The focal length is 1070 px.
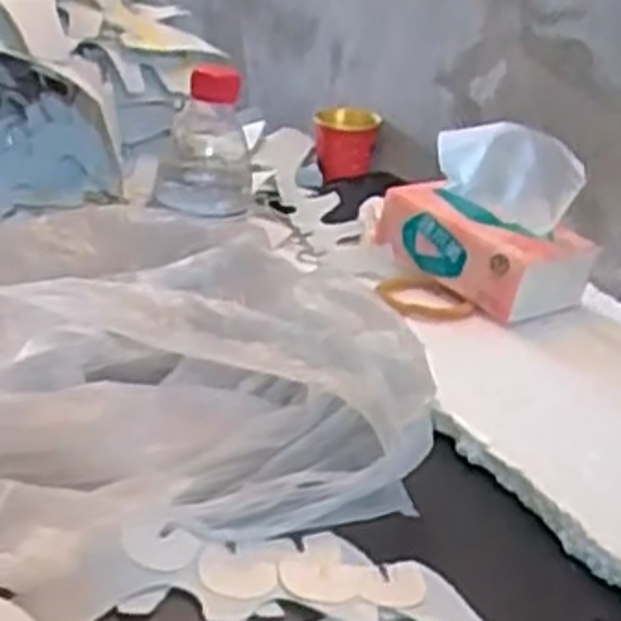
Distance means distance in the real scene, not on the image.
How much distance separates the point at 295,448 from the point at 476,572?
10.5 cm

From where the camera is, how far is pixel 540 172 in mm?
784

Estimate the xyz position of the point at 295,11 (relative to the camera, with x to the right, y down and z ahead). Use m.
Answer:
(-0.016, -0.330, 1.168)

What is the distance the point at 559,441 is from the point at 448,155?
27.4 centimetres

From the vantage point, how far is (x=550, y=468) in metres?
0.59

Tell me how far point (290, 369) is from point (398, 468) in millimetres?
72

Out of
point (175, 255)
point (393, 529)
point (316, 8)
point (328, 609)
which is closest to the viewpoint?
point (328, 609)

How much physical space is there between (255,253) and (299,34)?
2.148 ft

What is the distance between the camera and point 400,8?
1.05 m

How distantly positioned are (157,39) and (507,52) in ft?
1.03

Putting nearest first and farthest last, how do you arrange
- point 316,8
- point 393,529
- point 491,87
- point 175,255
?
point 393,529
point 175,255
point 491,87
point 316,8

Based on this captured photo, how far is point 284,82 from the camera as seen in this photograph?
1.20m

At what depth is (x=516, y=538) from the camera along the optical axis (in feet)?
1.84

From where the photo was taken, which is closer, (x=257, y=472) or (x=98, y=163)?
(x=257, y=472)

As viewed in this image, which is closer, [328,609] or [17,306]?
[328,609]

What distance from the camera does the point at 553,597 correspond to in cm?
51.5

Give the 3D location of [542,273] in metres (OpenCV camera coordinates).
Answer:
(0.160, -0.026, 0.743)

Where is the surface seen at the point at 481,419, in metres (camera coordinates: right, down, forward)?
(0.100, 0.063, 0.631)

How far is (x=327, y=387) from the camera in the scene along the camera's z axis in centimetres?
53.2

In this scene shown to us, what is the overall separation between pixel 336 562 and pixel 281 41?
81.1 centimetres

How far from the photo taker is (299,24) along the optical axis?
3.847ft

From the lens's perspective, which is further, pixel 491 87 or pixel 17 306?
pixel 491 87

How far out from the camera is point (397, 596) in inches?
19.28
